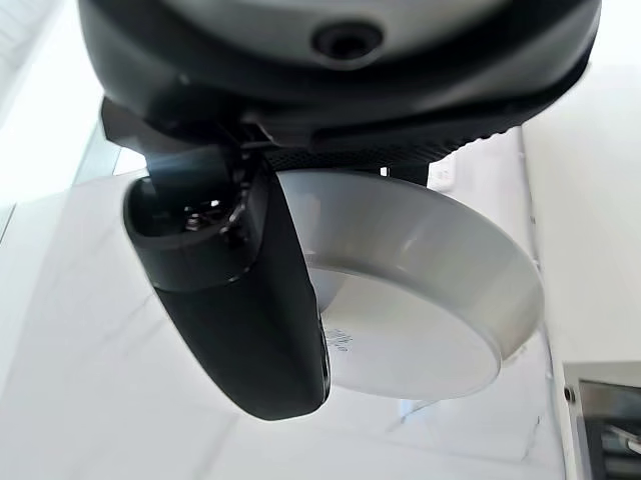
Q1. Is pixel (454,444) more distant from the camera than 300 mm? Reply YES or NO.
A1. YES

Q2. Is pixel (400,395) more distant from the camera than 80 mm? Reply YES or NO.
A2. YES

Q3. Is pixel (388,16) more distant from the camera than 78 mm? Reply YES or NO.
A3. NO

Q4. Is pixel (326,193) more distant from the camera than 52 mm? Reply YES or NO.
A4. YES

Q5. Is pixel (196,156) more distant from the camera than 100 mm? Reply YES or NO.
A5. NO

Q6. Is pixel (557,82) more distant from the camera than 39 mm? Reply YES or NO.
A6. YES

